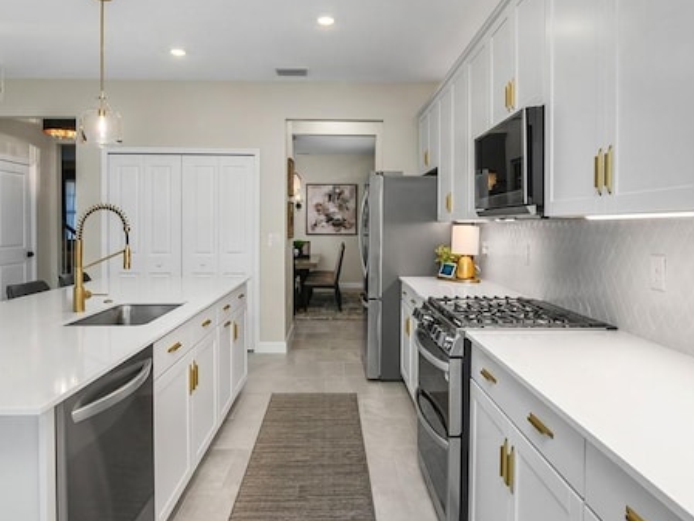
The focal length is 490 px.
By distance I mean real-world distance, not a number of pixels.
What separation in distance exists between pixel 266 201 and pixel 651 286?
13.1 ft

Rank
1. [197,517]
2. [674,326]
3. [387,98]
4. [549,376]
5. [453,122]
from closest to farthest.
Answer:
[549,376]
[674,326]
[197,517]
[453,122]
[387,98]

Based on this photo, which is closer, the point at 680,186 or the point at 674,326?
the point at 680,186

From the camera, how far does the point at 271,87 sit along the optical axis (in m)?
5.09

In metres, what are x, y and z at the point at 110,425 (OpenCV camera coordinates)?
(-0.71, 0.50, 1.56)

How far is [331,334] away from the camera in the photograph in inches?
238

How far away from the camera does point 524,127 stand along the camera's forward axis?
1961mm

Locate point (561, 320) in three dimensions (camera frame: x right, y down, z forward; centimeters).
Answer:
(92, 25, 208)

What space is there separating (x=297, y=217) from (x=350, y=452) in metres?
7.06

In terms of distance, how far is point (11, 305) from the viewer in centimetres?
262

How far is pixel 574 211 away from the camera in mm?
1722

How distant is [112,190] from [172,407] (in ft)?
12.2

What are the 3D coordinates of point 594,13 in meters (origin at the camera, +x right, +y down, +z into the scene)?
(0.81, -0.81, 1.53)

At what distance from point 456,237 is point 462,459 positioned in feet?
6.97

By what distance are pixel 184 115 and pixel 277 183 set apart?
118 cm

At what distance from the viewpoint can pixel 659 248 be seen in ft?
5.62

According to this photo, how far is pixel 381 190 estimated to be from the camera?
13.3 ft

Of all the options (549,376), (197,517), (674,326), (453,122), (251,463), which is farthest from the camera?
(453,122)

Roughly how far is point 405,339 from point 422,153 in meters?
1.95

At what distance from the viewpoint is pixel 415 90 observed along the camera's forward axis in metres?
5.05

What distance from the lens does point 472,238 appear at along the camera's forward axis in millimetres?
3770

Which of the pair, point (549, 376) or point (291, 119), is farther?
point (291, 119)

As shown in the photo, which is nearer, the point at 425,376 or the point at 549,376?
the point at 549,376
